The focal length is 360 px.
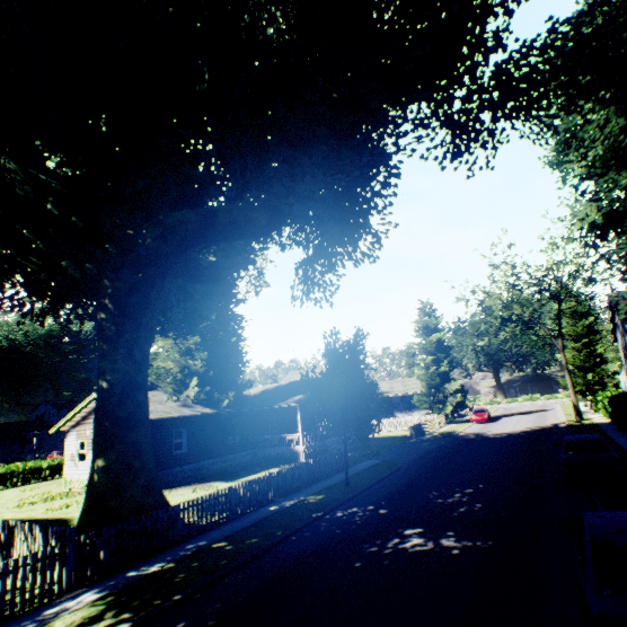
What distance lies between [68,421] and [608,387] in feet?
184

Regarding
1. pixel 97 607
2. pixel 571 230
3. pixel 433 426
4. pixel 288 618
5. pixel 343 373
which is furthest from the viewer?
pixel 433 426

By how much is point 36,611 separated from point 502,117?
2177cm

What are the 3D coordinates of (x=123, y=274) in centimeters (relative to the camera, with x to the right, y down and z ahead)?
(-496, -101, 967)

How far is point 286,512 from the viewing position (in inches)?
557

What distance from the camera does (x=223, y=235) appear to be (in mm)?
15828

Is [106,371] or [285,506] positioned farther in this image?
[285,506]

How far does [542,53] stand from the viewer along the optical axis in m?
13.0

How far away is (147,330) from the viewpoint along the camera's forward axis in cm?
1422

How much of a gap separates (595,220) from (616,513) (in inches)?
1203

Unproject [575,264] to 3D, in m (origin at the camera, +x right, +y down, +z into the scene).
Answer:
(23.42, -4.37, 31.47)

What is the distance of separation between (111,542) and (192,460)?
1568cm

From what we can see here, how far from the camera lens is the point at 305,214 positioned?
14.9 metres

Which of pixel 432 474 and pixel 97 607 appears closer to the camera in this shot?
pixel 97 607

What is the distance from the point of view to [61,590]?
9467mm

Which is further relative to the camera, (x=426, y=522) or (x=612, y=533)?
(x=426, y=522)

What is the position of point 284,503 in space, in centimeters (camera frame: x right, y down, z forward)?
(-124, 829, 1559)

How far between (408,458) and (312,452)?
1134 cm

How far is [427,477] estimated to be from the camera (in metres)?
17.5

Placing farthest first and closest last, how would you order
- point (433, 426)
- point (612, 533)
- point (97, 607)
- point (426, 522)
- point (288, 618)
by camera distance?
point (433, 426) > point (426, 522) > point (97, 607) > point (288, 618) > point (612, 533)

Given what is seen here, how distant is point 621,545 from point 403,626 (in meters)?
3.92

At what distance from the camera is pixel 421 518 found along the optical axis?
11.9m

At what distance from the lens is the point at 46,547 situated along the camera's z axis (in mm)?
9447
